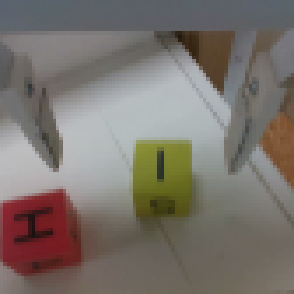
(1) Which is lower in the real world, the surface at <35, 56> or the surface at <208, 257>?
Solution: The one that's lower is the surface at <208, 257>.
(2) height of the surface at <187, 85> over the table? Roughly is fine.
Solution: Relative to the table, the height of the surface at <187, 85> is 0 mm.
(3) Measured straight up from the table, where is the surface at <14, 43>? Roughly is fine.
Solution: Relative to the table, the height of the surface at <14, 43> is 43 mm.
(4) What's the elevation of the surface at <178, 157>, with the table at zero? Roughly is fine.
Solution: The surface at <178, 157> is 36 mm above the table.
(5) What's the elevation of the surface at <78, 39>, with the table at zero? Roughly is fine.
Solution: Measured up from the table, the surface at <78, 39> is at 27 mm.
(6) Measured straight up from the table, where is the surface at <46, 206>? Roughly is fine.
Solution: Measured up from the table, the surface at <46, 206> is at 35 mm.
